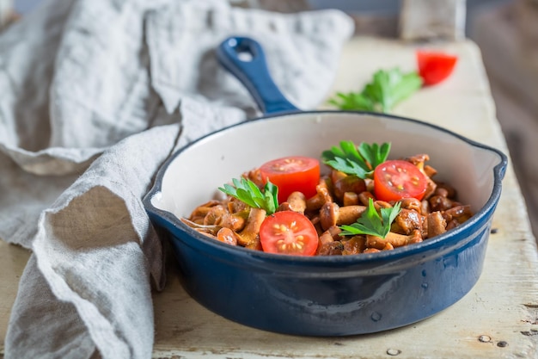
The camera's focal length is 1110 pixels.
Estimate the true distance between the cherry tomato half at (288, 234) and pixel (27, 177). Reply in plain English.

From the cherry tomato half at (288, 234) to pixel (27, 177) it is 21.7 centimeters.

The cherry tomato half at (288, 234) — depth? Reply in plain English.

Relative to the camera, the cherry tomato half at (288, 234) sits at a depth of 52.8 centimeters.

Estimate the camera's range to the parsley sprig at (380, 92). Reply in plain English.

The estimated depth of the parsley sprig at (380, 92) from the camera is 74.1 centimeters.

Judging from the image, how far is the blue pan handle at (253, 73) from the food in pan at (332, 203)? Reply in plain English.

A string stretched from the blue pan handle at (253, 73) to the food in pan at (332, 203) would measure 18.9 centimeters.

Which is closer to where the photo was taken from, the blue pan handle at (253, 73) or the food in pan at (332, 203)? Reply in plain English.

Of the food in pan at (332, 203) and the blue pan handle at (253, 73), the one nearer the lens is the food in pan.

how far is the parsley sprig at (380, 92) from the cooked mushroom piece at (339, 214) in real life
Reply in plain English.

The Euclidean distance from the cooked mushroom piece at (339, 214) to the parsley sprig at (380, 92) measures 20.7 centimeters.

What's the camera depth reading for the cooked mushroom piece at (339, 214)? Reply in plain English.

As far as I can tell, the cooked mushroom piece at (339, 214) is 55.2 centimeters from the camera.

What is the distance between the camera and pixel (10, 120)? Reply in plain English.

Pixel (10, 120) appears at a camera distance of 72.1 centimeters.

